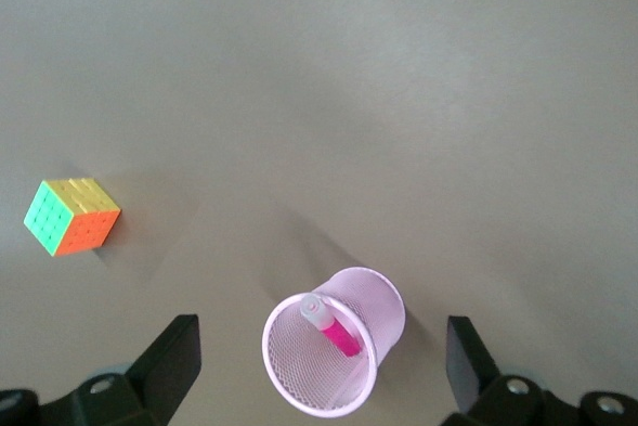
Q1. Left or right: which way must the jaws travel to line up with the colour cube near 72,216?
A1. Left, no doubt.

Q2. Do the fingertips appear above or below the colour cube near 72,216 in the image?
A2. In the image, the fingertips are below the colour cube near 72,216.

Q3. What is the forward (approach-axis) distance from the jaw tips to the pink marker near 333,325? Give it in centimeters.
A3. That'd be 14.4 centimeters.

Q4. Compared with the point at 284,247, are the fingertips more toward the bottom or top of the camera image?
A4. The fingertips are closer to the bottom edge than the point at 284,247.

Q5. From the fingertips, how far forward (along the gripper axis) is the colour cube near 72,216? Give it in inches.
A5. Approx. 10.7 inches.

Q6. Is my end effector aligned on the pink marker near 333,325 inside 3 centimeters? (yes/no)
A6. no

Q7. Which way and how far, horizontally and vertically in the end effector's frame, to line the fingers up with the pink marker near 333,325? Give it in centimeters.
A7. Shift 0.2 centimeters to the left and 5.7 centimeters down.

